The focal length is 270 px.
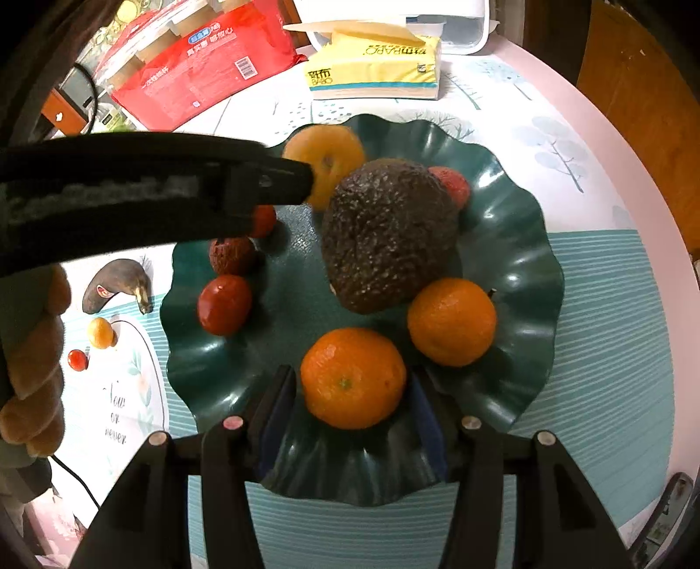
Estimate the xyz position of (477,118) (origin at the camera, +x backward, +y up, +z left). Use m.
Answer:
(-0.178, 0.164, -0.114)

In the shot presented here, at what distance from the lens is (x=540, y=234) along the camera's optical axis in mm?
111

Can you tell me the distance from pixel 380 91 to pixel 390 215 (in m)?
0.206

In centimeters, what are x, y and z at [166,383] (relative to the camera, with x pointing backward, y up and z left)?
(-16.1, -6.2, 14.0)

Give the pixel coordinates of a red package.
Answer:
[206,57]

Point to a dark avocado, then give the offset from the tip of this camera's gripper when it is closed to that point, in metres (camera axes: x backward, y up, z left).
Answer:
(387,237), offset (0.036, 0.060, -0.012)

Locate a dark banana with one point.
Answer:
[117, 274]

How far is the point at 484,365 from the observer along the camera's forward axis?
0.356 ft

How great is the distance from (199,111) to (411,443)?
0.503m

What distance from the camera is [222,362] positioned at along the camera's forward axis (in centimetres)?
14.4

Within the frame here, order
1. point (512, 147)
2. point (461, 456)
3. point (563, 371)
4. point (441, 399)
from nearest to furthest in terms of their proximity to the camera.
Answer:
point (461, 456) < point (441, 399) < point (563, 371) < point (512, 147)

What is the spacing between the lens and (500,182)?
0.127m

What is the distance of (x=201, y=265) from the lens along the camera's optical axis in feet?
0.538

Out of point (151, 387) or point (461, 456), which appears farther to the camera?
point (151, 387)

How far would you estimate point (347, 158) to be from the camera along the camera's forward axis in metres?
0.136

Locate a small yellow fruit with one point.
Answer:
(101, 333)

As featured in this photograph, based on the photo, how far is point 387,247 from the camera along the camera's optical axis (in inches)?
3.72

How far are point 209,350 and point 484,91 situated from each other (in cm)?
34.5

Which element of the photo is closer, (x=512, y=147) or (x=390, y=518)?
(x=390, y=518)

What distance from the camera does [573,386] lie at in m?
0.106

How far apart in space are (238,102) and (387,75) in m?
0.233

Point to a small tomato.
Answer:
(78, 360)

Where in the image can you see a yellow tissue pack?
(376,68)
